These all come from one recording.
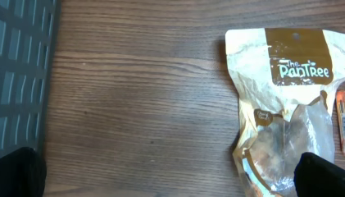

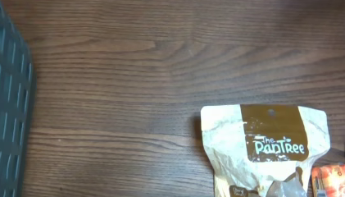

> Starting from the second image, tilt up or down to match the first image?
down
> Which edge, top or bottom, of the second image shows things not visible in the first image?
top
